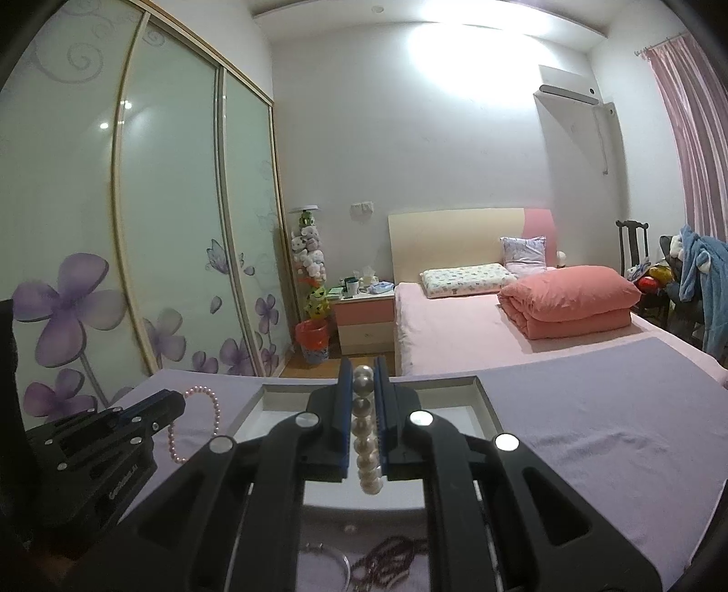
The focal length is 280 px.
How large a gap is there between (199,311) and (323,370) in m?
1.011

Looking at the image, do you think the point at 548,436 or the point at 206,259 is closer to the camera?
the point at 548,436

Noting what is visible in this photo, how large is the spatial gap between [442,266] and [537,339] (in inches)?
45.47

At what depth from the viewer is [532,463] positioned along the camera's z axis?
0.174 ft

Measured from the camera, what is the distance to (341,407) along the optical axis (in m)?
0.084

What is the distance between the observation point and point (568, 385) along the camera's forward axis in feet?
1.052

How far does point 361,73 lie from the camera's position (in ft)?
6.071

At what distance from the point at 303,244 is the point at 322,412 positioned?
2.079 m

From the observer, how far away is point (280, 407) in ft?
1.253

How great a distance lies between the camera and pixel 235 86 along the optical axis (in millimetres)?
1347

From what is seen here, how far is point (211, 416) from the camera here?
0.361 meters

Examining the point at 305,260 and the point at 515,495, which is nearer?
the point at 515,495

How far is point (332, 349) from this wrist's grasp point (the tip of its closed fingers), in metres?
2.085

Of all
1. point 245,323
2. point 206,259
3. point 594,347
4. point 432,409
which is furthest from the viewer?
point 245,323

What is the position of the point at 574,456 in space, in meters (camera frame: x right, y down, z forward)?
(0.231, 0.174, 0.201)

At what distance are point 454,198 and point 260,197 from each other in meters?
1.487

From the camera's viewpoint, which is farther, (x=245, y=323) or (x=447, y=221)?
(x=447, y=221)

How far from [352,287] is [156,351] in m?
1.460

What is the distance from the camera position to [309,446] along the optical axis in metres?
0.070

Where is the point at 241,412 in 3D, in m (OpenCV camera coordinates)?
(-0.165, 0.155, 0.329)

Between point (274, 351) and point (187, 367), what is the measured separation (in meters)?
0.877

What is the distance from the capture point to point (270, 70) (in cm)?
184.4

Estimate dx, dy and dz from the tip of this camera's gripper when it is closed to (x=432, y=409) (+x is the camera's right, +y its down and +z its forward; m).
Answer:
(0.092, 0.114, 0.218)

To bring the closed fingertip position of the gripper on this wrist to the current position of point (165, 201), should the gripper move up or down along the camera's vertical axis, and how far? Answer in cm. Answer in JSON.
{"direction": "up", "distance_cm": 44.6}

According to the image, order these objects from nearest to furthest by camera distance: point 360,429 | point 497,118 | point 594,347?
point 360,429, point 594,347, point 497,118

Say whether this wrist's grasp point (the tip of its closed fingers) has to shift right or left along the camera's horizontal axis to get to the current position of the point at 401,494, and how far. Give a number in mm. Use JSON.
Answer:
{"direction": "right", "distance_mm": 36}

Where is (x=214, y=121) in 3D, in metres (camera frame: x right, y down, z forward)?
(-0.868, -1.024, 1.226)
